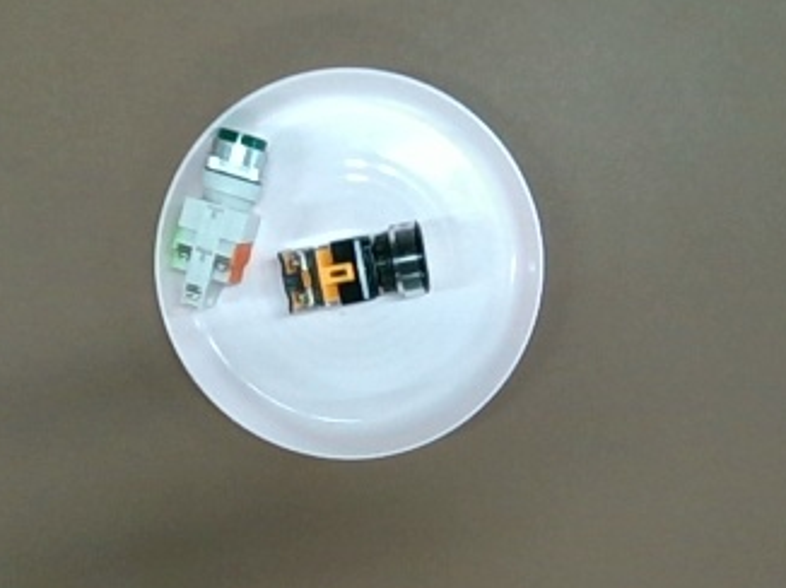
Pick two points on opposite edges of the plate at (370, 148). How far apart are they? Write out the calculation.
True size ≈ 18.6 cm
Edges: (348, 68), (348, 459)
Apparent size = 459 - 68 = 391 px
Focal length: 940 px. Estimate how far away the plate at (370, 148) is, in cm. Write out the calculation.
Depth = focal length * true size / apparent size = 940 * 18.6 / 391 = 44.7 cm
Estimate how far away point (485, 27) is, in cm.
43.5
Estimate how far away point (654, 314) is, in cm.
45.4
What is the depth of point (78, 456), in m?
0.485
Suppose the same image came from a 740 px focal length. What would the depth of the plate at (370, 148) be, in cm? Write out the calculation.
Depth = focal length * true size / apparent size = 740 * 18.6 / 391 = 35.2 cm
